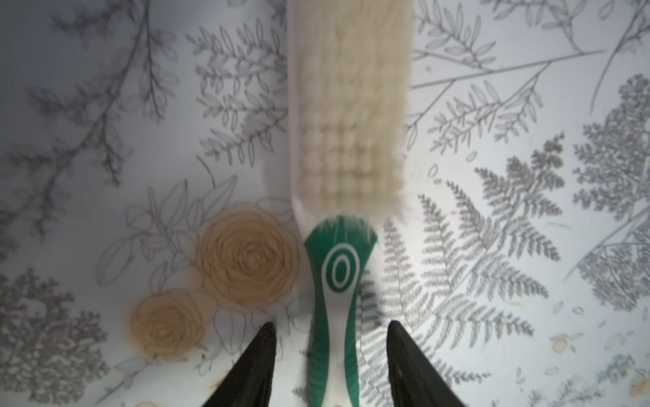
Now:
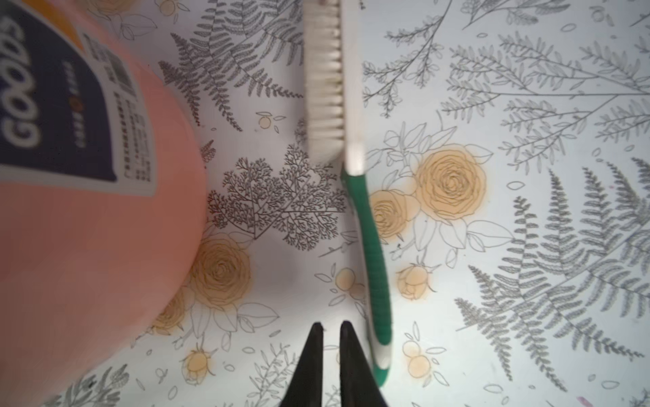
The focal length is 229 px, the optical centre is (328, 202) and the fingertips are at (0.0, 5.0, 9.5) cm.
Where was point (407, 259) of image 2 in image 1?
[220, 368]
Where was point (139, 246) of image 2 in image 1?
out of view
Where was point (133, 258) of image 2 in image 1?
out of view
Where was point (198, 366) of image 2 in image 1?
out of view
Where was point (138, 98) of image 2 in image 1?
out of view
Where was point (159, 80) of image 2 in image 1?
out of view
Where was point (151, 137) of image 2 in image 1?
out of view
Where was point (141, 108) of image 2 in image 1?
out of view
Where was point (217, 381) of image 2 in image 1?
out of view
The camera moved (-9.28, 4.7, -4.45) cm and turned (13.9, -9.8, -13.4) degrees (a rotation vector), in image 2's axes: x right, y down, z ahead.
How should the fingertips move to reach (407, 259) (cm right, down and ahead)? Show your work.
Match in image 1: (220, 368)
Lens distortion: small
With the camera's turn undone = (220, 368) rotated by (-13.9, 9.8, 13.4) degrees = (201, 419)
Shift in x = 201 − 407 = -206 px
Pixels from centre = 201 − 328 = -127 px
Depth = (focal length × move right − pixels from centre × move ahead) / shift = (229 × (-9.28) − (-127) × (-4.45)) / (-206) = (-2125.12 − 565.15) / (-206) = -2690.27 / (-206) = 13.1 cm
Right of the camera ≈ 4.5 cm
Down from the camera ≈ 3.1 cm
From the fingertips = (right, down, depth) − fingertips = (4.5, 3.1, 13.1) − (0.0, 5.0, 9.5) = (4.5, -1.9, 3.6) cm
Would the fingertips close on that exact spot? no
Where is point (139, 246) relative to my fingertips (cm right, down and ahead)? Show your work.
Match in image 1: out of view, so can't triangulate
Depth by eye ≈ 8.1 cm
Right of the camera = (x − centre x) × depth / focal length = (139 − 328) × 8.1 / 229 = -6.7 cm
Down from the camera = (y − centre y) × depth / focal length = (246 − 202) × 8.1 / 229 = 1.6 cm
From the fingertips = (right, down, depth) − fingertips = (-6.7, 1.6, 8.1) − (0.0, 5.0, 9.5) = (-6.7, -3.4, -1.4) cm
Would the fingertips close on that exact spot? no
